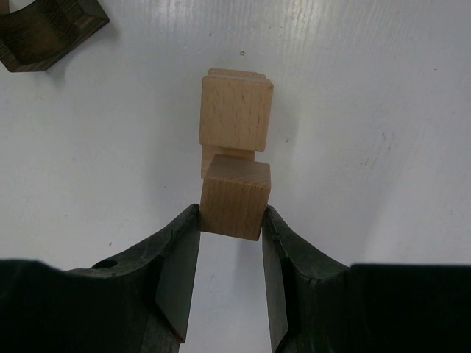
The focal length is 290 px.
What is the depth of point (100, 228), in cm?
23.7
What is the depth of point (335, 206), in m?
0.218
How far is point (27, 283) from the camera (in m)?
0.034
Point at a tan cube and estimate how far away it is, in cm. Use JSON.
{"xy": [236, 184], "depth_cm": 12.8}
